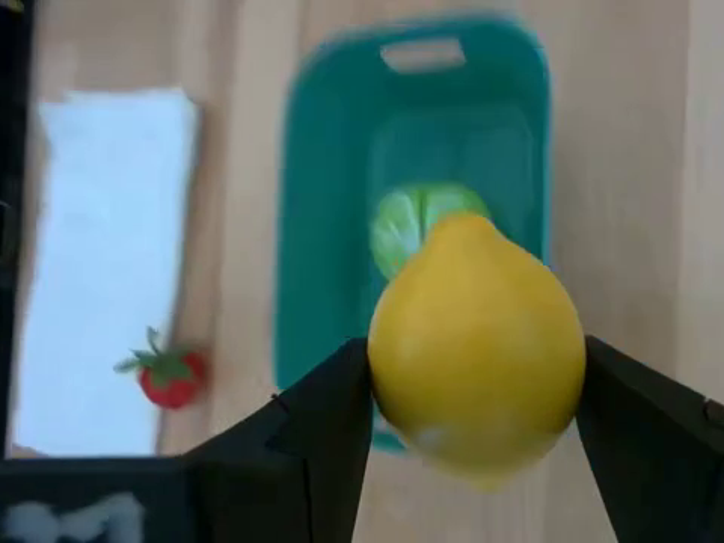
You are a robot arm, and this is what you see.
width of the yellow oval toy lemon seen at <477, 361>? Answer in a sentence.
To grasp the yellow oval toy lemon seen at <477, 361>, the gripper must open about 0.041 meters.
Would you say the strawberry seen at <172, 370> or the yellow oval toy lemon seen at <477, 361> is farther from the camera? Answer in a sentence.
Comparing how far the strawberry seen at <172, 370> and the yellow oval toy lemon seen at <477, 361> are from the camera, the farther is the strawberry.
